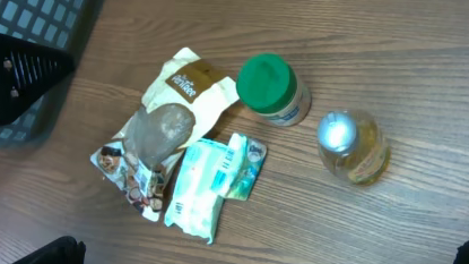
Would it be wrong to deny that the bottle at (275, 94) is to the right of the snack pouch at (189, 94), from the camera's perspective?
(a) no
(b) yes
(b) yes

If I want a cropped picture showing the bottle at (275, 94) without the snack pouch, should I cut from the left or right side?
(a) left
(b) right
(a) left

